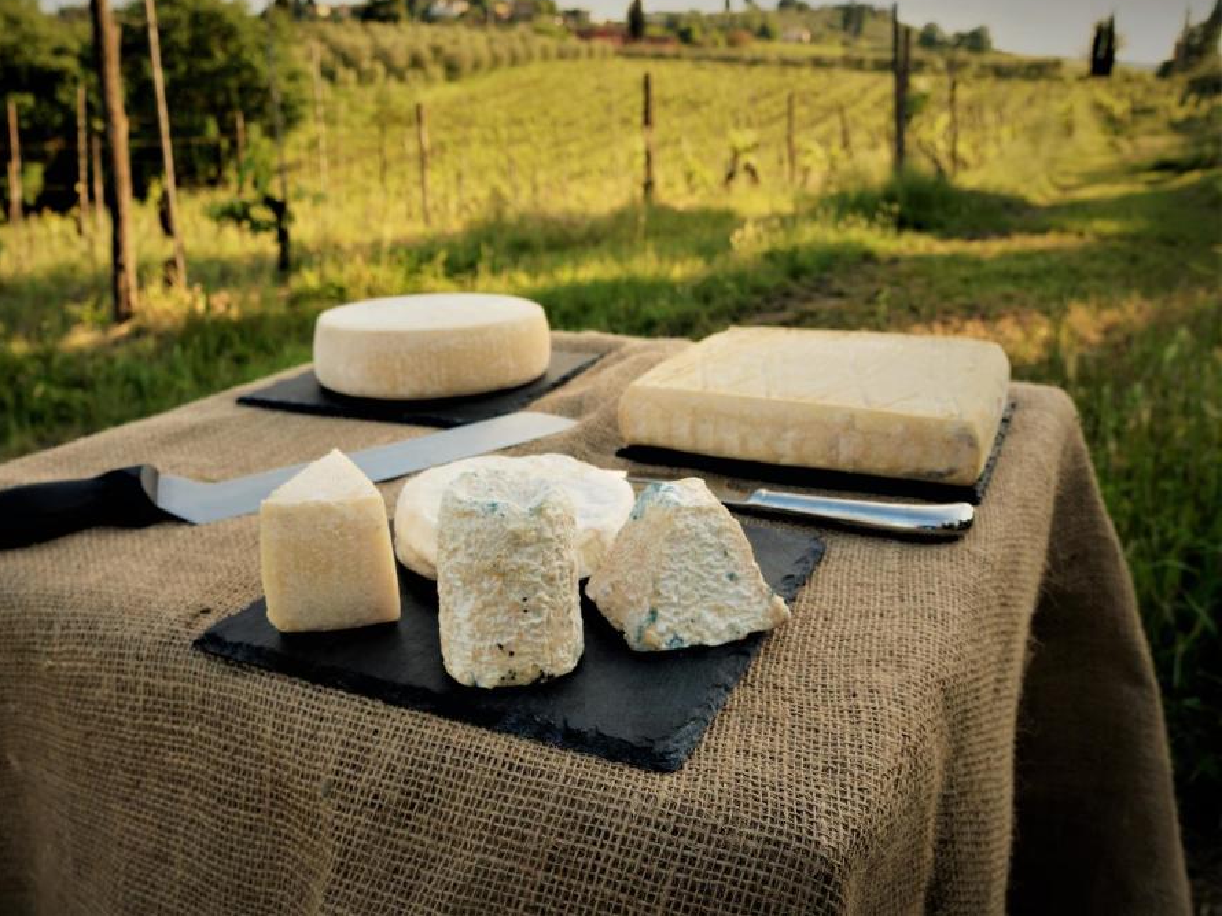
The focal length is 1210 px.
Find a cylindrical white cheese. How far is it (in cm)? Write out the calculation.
Location: (554, 468)
Edge pixels: (396, 511), (635, 497)
Apparent size = sqrt((635 - 396)^2 + (511 - 497)^2) = 239 px
Actual size: about 11.6 cm
Distance from the camera = focal length * actual size / apparent size = 1210 * 11.6 / 239 = 58.7 cm
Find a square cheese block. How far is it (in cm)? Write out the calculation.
Location: (825, 400)
Edge pixels: (624, 397), (1005, 405)
Apparent size = sqrt((1005 - 624)^2 + (405 - 397)^2) = 381 px
Actual size: about 21.9 cm
Distance from the camera = focal length * actual size / apparent size = 1210 * 21.9 / 381 = 69.6 cm
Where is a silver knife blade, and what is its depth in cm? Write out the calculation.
Location: (367, 459)
Edge pixels: (161, 506), (574, 422)
Apparent size = sqrt((574 - 161)^2 + (506 - 422)^2) = 421 px
Actual size: about 25.6 cm
Distance from the camera = focal length * actual size / apparent size = 1210 * 25.6 / 421 = 73.6 cm
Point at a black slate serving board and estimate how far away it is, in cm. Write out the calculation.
Location: (554, 709)
Edge pixels: (199, 647), (744, 670)
Apparent size = sqrt((744 - 199)^2 + (670 - 647)^2) = 545 px
Actual size: about 22.4 cm
Distance from the camera = focal length * actual size / apparent size = 1210 * 22.4 / 545 = 49.7 cm
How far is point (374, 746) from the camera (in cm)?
49.1
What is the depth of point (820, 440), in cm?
66.8
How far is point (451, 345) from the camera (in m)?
0.849
